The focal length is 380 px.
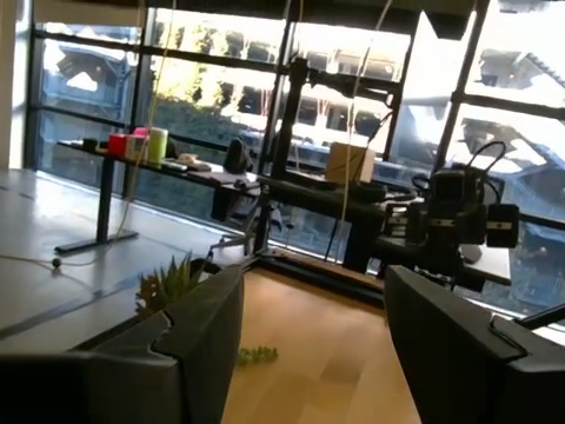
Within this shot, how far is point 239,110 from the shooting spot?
347.4 cm

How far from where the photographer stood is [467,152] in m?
3.15

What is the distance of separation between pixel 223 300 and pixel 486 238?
0.56 metres

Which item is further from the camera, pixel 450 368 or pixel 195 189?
pixel 195 189

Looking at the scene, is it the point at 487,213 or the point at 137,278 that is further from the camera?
the point at 137,278

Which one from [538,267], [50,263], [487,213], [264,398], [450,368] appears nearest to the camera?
[450,368]

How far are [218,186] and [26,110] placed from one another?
307.2 cm

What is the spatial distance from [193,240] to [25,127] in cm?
226.9

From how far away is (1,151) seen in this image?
3.78 metres

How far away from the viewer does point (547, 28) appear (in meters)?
2.85

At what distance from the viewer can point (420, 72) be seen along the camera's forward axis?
104.9cm

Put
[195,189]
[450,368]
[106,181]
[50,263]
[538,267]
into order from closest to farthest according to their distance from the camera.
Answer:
[450,368] → [50,263] → [106,181] → [538,267] → [195,189]

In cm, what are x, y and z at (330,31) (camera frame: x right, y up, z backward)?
(40.3, 153.0, -322.8)

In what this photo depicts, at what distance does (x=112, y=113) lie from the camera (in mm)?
3757

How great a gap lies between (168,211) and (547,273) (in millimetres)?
3358

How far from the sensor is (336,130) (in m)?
3.35

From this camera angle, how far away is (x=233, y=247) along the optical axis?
10.769 feet

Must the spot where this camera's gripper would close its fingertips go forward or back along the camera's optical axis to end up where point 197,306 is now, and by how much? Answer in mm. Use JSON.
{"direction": "back", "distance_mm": 34}

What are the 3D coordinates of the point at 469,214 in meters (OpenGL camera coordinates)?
(0.278, -0.004, -0.564)

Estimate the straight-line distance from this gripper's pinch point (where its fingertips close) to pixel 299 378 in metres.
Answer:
0.43

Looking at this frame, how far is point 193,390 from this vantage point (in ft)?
0.21

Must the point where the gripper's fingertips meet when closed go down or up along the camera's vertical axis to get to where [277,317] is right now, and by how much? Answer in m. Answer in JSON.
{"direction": "down", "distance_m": 0.157}

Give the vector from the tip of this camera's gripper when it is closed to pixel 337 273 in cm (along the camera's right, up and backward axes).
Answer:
(11.5, -12.1, -76.1)

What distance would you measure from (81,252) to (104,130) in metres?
1.68

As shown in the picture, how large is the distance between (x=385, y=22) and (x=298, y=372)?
10.841ft

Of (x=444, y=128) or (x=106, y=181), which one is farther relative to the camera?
(x=444, y=128)

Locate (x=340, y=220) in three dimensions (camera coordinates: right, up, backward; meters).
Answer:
(0.171, -0.026, -1.123)
